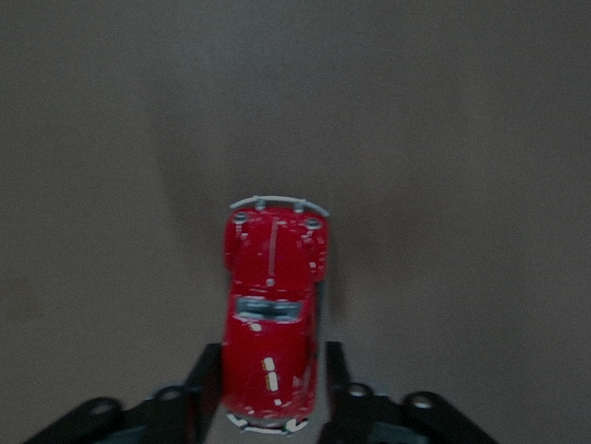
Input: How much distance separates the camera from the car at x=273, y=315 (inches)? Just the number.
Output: 5.5
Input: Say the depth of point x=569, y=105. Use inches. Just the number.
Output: 6.1
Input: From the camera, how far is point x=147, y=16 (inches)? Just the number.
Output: 6.2
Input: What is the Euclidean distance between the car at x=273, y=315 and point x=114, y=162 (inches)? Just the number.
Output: 4.2
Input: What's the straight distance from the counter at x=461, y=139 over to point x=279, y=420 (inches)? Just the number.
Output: 5.7
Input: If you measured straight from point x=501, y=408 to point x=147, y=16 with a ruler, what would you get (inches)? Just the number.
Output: 9.9
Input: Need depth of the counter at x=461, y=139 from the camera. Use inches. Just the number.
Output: 6.3
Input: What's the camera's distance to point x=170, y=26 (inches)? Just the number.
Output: 6.2
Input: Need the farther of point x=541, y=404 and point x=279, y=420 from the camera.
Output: point x=541, y=404
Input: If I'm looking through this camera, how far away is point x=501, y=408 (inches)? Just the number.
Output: 7.1
